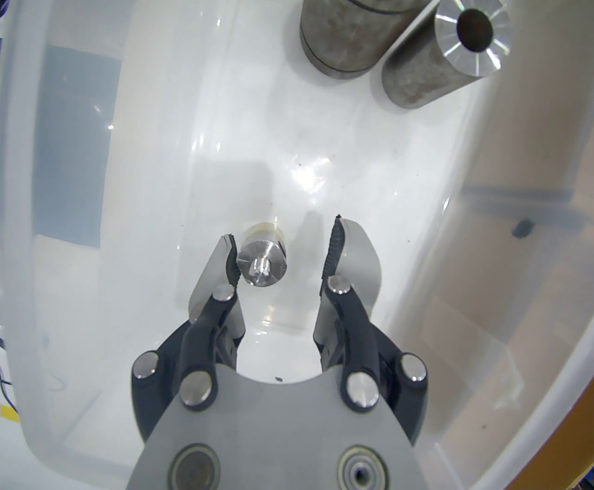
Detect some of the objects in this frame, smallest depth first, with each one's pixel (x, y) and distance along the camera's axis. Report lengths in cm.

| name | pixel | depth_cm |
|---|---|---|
| small metal cylinder | [463, 42] | 8.8 |
| small metal cylinder | [342, 39] | 9.3 |
| clear plastic bin | [135, 136] | 13.3 |

